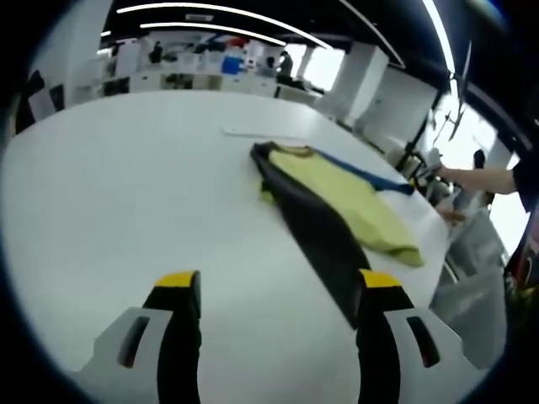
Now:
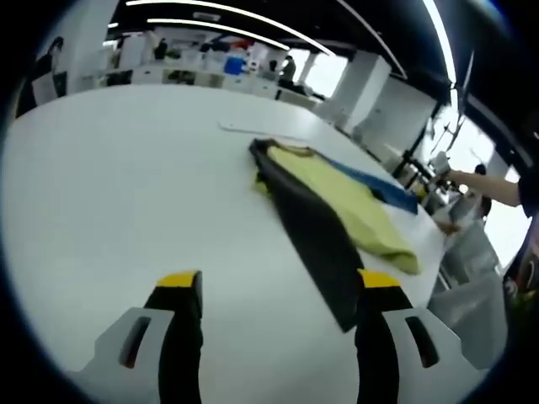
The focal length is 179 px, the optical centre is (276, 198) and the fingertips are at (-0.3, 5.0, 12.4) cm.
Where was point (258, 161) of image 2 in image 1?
[260, 166]
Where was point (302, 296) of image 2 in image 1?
[306, 296]
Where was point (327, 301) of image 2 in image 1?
[333, 300]
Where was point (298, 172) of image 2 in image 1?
[299, 175]
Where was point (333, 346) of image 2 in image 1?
[337, 345]
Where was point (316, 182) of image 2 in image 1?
[317, 182]
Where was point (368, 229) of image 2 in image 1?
[371, 227]
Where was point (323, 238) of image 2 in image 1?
[327, 239]
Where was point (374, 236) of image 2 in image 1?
[377, 233]
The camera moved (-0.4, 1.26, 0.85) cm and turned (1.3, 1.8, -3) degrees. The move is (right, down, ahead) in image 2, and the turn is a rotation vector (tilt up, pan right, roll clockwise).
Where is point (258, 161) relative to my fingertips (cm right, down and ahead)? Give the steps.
Same point in image 1: (260, 166)
Lens distortion: small
With the camera's turn undone = (260, 166) rotated by (-1.3, -1.8, 3) degrees = (256, 169)
Parallax in y = 169 - 161 = 8 px, too small to triangulate
Estimated depth ~ 33.2 cm
Right of the camera ~ -3.4 cm
Down from the camera ~ -7.0 cm
Offset = (right, down, depth) - fingertips = (-3.4, -7.0, 33.2) - (-0.3, 5.0, 12.4) = (-3.1, -12.0, 20.8) cm
Between the fingers? no
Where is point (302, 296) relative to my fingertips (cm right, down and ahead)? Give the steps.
Same point in image 1: (306, 296)
Lens distortion: too large to triangulate
Estimated depth ~ 17.3 cm
Right of the camera ~ 2.9 cm
Down from the camera ~ 10.8 cm
Offset = (right, down, depth) - fingertips = (2.9, 10.8, 17.3) - (-0.3, 5.0, 12.4) = (3.2, 5.8, 4.9) cm
Between the fingers? no
